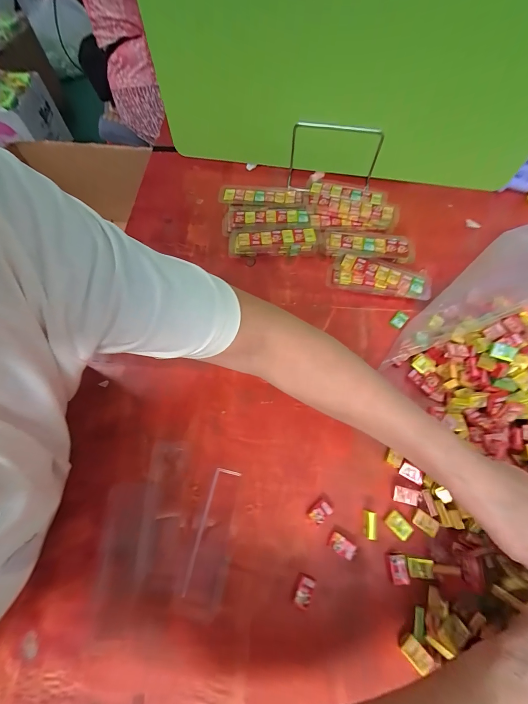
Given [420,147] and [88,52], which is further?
[88,52]

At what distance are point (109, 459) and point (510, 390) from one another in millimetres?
475

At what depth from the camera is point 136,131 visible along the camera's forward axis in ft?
3.293

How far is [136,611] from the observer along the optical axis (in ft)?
0.909

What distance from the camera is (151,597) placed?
0.283 m

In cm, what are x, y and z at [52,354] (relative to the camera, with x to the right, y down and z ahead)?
(-14.8, 0.2, 20.3)

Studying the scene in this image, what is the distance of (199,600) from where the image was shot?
28.3 centimetres

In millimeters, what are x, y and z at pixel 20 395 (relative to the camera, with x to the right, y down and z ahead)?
(-161, 28, 192)

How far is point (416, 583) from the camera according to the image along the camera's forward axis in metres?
0.288

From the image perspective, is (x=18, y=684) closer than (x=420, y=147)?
Yes

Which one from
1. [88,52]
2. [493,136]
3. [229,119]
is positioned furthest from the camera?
[88,52]

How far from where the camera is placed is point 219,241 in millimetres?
485

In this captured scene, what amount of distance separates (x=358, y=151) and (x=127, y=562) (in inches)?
26.99

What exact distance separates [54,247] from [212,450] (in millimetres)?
257

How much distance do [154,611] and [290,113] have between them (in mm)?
693

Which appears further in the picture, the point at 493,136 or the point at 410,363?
the point at 493,136

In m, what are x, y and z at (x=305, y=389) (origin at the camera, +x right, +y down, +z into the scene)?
(0.037, 0.034, 0.260)

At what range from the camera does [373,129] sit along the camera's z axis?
1.545 ft

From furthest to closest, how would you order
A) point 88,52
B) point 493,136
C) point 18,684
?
point 88,52
point 493,136
point 18,684

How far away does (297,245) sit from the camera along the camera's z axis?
45.6 cm

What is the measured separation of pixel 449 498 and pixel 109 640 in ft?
1.179

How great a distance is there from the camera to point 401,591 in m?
0.286

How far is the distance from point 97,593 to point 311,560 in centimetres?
21.4
